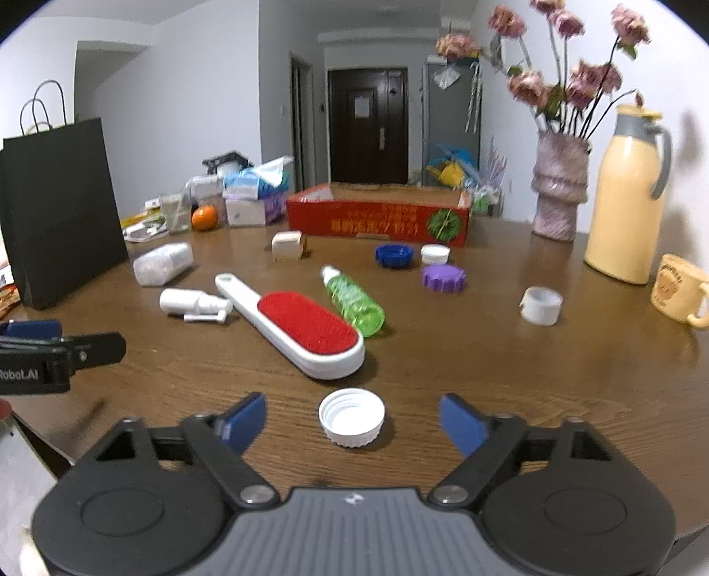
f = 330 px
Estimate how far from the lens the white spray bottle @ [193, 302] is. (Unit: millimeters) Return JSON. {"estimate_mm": 327}
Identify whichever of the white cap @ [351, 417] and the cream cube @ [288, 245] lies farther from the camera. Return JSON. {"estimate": "cream cube"}
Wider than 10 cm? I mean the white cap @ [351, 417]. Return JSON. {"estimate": false}
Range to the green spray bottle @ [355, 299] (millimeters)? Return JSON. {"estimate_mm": 306}
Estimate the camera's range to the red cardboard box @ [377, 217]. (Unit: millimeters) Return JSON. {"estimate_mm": 543}
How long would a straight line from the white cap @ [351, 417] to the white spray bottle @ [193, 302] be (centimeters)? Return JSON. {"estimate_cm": 22.6}
